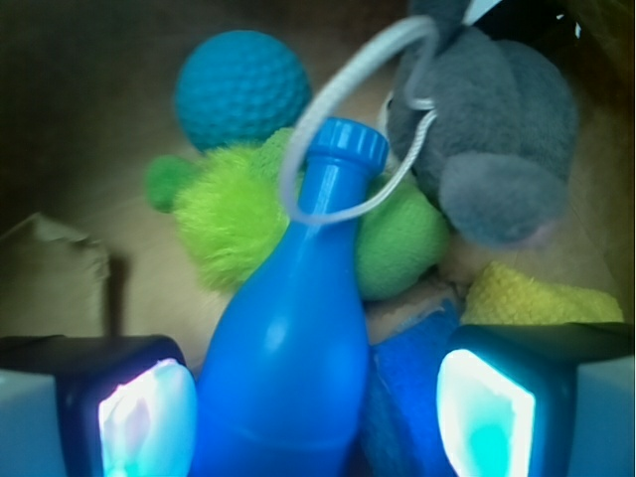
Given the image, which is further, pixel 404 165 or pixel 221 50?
pixel 221 50

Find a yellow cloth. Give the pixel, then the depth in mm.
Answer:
(532, 299), 78 mm

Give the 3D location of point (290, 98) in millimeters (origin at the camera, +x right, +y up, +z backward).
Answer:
(-3, 39, -89)

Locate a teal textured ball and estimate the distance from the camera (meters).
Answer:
(240, 89), 0.083 meters

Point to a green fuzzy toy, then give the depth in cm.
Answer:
(234, 213), 7.4 cm

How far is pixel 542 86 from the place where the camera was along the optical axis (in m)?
0.070

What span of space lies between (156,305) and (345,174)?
2.90 inches

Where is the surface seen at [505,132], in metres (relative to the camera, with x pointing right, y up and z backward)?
(0.039, 0.021, -0.061)

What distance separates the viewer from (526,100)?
0.222ft

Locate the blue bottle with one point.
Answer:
(293,339)

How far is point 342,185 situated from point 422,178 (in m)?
0.016

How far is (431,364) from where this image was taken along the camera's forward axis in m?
0.073

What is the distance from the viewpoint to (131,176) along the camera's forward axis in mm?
116

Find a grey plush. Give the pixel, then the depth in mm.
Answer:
(497, 119), 61 mm

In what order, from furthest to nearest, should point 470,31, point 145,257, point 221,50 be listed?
point 145,257, point 221,50, point 470,31

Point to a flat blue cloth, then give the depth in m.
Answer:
(407,382), 0.070 m

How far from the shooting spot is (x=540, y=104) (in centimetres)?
6.9

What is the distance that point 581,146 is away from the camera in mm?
102

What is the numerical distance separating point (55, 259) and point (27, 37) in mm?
68

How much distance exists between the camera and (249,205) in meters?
0.074

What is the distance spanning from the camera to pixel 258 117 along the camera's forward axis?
0.281ft

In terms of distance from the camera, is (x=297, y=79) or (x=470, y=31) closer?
(x=470, y=31)

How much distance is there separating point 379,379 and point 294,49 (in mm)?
112
